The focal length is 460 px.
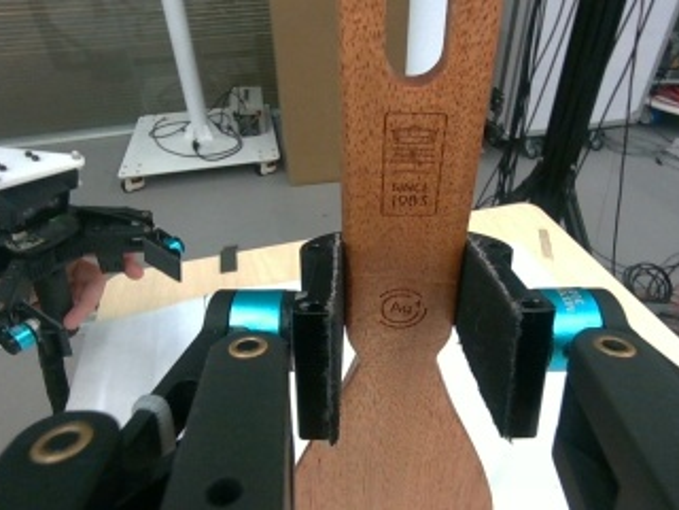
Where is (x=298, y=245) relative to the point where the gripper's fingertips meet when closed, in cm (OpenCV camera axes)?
(-6.6, -2.1, 49.6)

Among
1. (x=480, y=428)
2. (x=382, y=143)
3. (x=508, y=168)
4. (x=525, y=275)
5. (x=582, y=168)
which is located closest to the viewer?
(x=382, y=143)

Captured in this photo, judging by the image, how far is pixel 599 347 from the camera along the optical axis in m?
0.068

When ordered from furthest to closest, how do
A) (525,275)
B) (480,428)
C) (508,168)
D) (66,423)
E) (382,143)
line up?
1. (508,168)
2. (525,275)
3. (480,428)
4. (382,143)
5. (66,423)

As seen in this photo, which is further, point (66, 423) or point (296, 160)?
point (296, 160)

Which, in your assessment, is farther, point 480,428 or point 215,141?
point 215,141

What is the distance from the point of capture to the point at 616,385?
0.060 metres

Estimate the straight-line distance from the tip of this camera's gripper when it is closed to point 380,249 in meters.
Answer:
0.018

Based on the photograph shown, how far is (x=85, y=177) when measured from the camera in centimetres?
207.1

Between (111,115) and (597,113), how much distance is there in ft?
7.831

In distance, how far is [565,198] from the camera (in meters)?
1.330

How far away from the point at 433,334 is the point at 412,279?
16 mm

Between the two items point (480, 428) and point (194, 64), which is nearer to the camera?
point (480, 428)

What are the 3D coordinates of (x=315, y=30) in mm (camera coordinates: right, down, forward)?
(-84, -782, 1608)

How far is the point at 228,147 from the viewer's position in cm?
208.1

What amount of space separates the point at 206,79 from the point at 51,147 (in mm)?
840

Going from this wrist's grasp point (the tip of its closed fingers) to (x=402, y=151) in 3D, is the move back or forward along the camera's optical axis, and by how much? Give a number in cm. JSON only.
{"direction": "back", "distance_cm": 2.4}

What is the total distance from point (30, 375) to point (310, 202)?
1068 mm

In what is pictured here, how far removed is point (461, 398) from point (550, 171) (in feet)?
3.702

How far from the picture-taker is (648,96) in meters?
2.292

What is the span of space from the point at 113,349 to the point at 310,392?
443mm

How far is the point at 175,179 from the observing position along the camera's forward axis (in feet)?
6.627

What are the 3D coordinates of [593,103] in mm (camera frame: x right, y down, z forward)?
(692, -414, 1230)

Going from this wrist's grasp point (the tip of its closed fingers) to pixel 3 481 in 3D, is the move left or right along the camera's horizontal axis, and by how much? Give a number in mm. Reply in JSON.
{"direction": "left", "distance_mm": 48}

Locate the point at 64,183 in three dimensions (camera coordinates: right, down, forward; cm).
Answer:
(-19.3, -5.0, 32.8)

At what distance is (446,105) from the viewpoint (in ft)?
0.276

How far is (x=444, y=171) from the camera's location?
0.089 m
